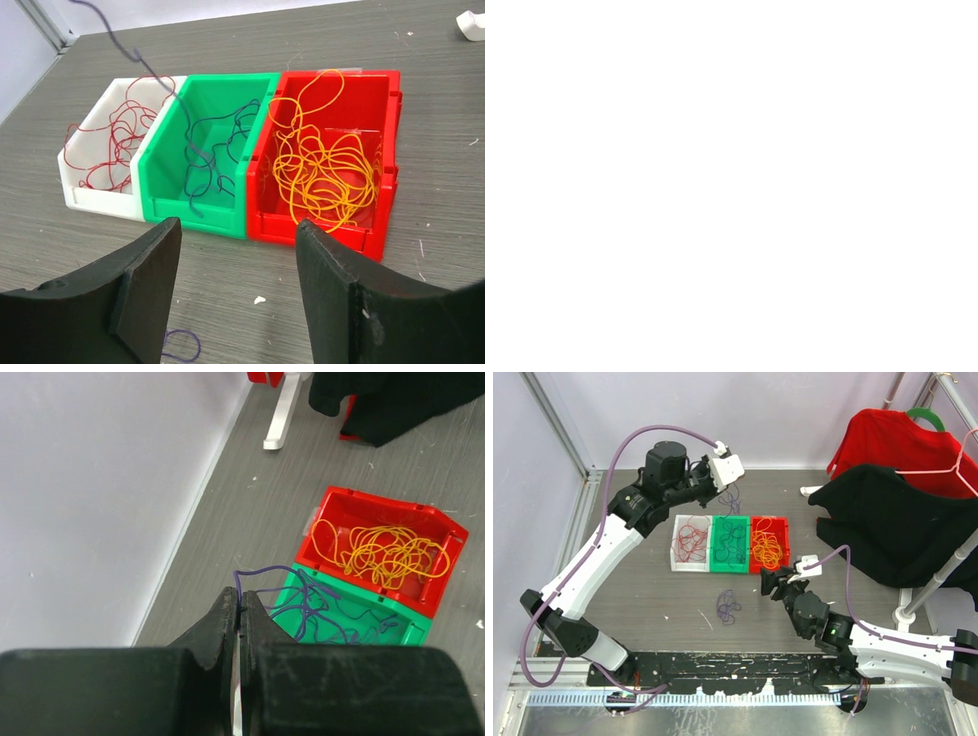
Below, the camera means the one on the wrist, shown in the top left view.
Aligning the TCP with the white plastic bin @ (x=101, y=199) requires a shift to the left.
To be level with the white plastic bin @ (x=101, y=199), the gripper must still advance 151 millimetres.
